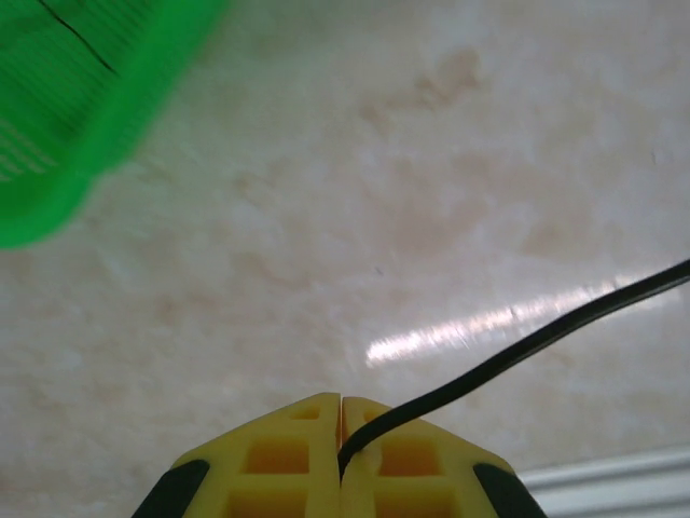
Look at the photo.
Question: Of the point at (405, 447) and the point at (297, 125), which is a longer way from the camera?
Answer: Between the point at (405, 447) and the point at (297, 125), the more distant from the lens is the point at (297, 125).

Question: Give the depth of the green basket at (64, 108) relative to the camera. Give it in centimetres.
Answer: The green basket at (64, 108) appears at a camera distance of 29.1 cm.

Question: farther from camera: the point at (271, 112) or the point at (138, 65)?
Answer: Of the point at (271, 112) and the point at (138, 65), the one with the larger depth is the point at (271, 112).

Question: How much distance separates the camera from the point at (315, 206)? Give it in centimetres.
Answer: Along the camera's viewing axis, the point at (315, 206) is 28.3 cm out.

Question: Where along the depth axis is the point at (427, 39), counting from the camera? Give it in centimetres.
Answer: The z-distance from the camera to the point at (427, 39) is 24.7 cm.

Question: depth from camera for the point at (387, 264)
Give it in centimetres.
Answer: The camera is separated from the point at (387, 264) by 28.5 cm.

